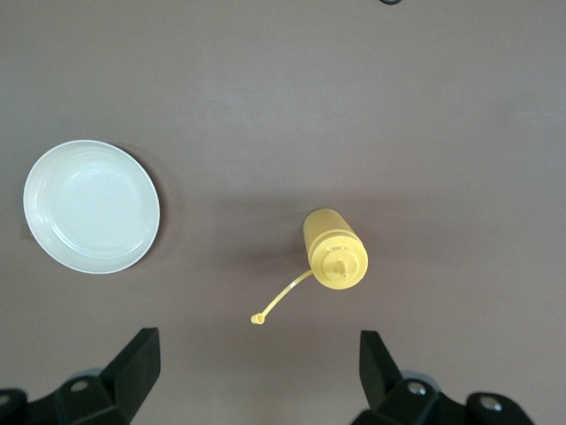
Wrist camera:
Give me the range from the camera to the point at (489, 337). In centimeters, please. About 56.2 centimeters.
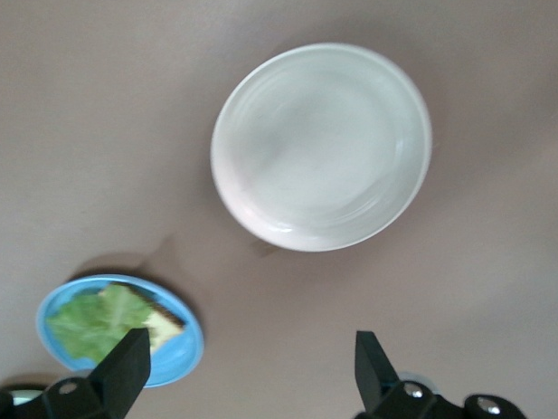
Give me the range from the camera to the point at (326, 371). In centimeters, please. About 51.0 centimeters.
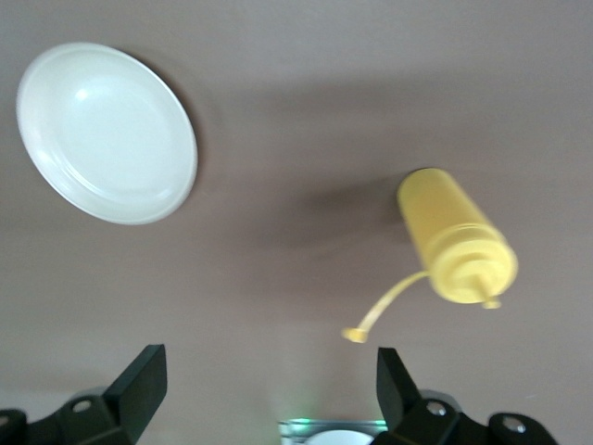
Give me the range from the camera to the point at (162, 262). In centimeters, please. About 50.0 centimeters.
